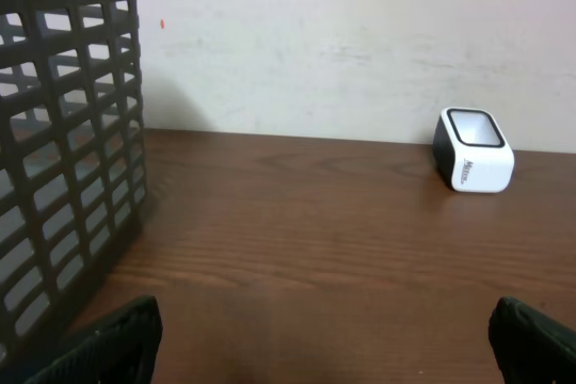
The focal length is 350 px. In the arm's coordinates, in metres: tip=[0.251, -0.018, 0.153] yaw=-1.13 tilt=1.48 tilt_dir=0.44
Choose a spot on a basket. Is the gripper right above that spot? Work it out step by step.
Basket: at (63, 166)
Spot straight below the gripper: below the image
Error right in the image ≈ -0.160 m
Error up in the image ≈ 0.127 m
Image right, in the arm's axes = (cos(yaw), sin(yaw)) = (cos(-1.13), sin(-1.13)) = (0.427, -0.904)
Image up, in the arm's axes = (-sin(yaw), cos(yaw)) = (0.904, 0.427)
Move = error right × image right + error up × image up = -0.160 × (0.427, -0.904) + 0.127 × (0.904, 0.427) = (0.046, 0.199) m
New position = tip + move = (0.251, -0.018) + (0.046, 0.199) = (0.297, 0.181) m
Length of the move = √(0.046² + 0.199²) = 0.204 m
Lined up (within 0.02 m)? 0.204 ≥ 0.02, so no
